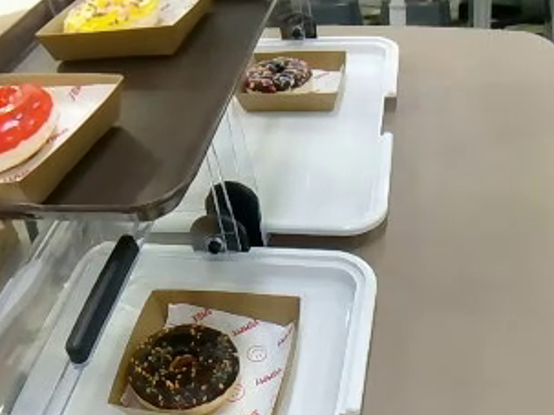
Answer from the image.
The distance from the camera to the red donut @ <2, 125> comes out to 0.416 metres.
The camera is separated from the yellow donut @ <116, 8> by 0.562 metres.
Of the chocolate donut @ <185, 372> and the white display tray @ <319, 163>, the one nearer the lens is the chocolate donut.
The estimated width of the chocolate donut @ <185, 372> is 0.092 metres.
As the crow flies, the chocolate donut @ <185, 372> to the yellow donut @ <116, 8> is 0.339 metres.
